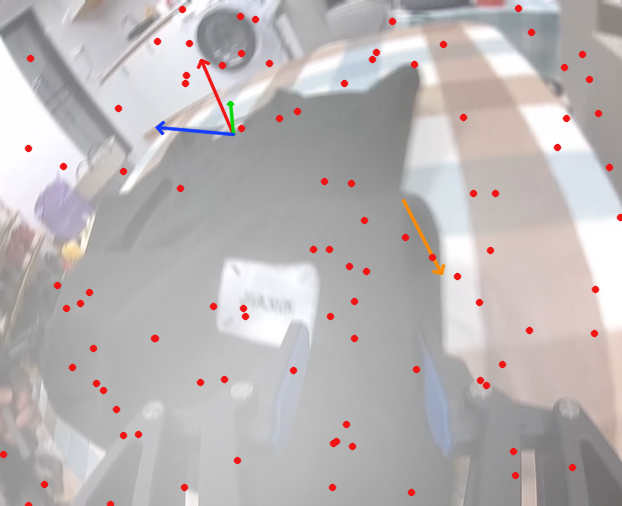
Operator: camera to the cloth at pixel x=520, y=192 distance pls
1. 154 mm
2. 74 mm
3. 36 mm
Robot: 1.
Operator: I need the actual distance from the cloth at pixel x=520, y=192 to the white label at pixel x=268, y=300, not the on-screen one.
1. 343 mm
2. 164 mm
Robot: 2.
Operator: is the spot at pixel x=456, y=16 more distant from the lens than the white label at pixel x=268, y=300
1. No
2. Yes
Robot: 2.
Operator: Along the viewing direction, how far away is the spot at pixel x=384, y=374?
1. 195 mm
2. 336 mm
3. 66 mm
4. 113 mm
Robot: 4.
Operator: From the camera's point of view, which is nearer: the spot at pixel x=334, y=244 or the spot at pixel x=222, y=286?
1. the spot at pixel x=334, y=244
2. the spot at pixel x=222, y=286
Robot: 1.
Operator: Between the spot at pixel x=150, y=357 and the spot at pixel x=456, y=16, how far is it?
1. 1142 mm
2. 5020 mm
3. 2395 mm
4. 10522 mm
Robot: 1.
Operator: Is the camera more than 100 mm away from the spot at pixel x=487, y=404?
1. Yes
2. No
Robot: 2.
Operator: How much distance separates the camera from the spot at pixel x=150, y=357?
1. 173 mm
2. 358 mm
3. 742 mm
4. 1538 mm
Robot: 1.
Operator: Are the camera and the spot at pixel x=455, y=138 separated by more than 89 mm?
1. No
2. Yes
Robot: 2.
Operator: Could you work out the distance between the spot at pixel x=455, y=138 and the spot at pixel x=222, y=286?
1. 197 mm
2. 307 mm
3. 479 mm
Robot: 1.
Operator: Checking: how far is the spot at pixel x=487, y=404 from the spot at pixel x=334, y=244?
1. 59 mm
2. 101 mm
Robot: 2.
